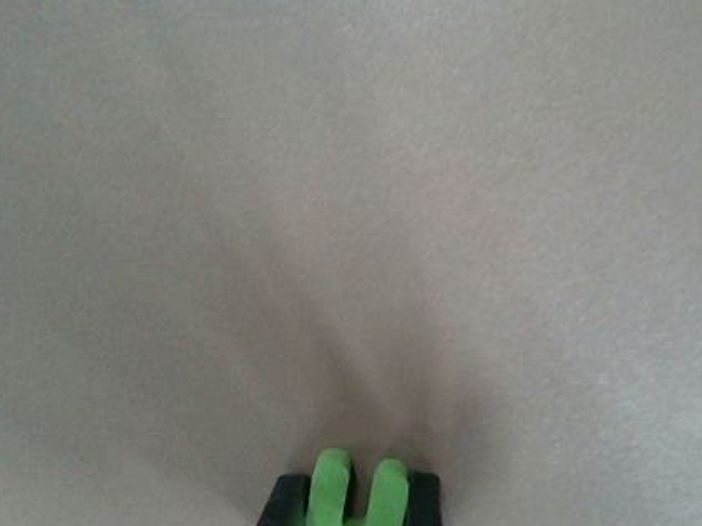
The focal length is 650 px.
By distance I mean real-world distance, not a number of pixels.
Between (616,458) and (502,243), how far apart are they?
5.9 cm

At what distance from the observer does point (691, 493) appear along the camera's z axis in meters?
0.146

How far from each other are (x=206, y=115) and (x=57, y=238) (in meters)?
0.045

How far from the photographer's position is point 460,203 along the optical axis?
145mm

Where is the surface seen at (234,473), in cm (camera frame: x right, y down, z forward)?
(-2.8, 5.1, 15.5)

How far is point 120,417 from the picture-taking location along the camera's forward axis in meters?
0.156

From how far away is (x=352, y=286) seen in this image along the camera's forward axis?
149mm

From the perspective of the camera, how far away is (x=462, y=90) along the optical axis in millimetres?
143

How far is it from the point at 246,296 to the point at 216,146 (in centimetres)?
3.4

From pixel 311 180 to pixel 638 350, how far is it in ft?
0.280

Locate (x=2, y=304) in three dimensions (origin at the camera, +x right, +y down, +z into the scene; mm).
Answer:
(-82, 10, 156)

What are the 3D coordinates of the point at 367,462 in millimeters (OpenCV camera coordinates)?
(4, 48, 153)

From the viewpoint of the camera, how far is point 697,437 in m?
0.145

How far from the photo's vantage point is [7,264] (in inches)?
6.11

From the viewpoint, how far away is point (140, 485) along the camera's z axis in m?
0.158

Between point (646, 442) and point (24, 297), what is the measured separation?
151 mm

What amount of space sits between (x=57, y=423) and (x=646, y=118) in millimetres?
155

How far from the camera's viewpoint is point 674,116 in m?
0.139
